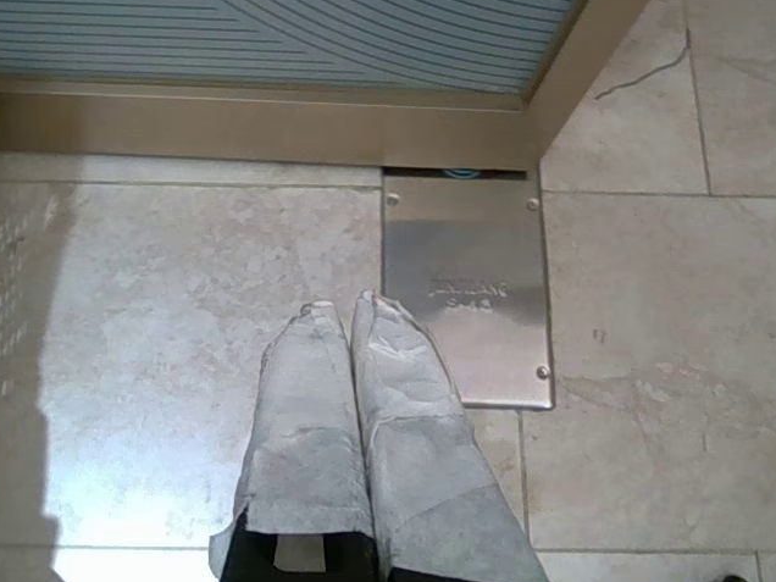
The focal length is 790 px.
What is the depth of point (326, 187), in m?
0.732
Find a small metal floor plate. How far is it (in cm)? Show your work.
Location: (470, 281)
Endpoints: (456, 170), (472, 406)
Size in the image = sqrt((472 - 456)^2 + (406 - 170)^2) = 237 px
Real size: about 22.3 cm
Depth = focal length * real size / size in the image = 790 * 22.3 / 237 = 74.3 cm
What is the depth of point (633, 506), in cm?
66.9
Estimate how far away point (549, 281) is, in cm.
71.4
